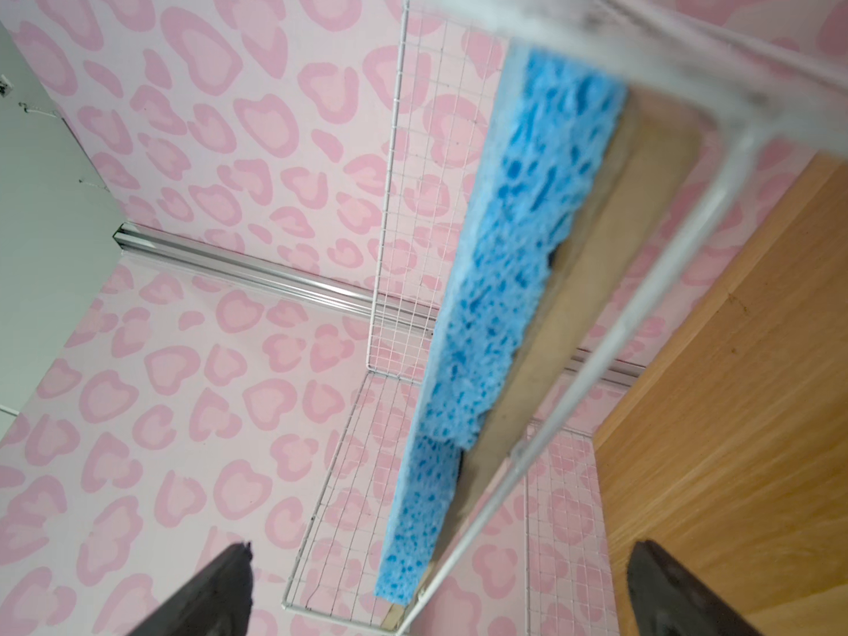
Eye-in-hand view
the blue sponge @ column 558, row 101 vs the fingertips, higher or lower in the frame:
higher
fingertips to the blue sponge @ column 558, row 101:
9 centimeters
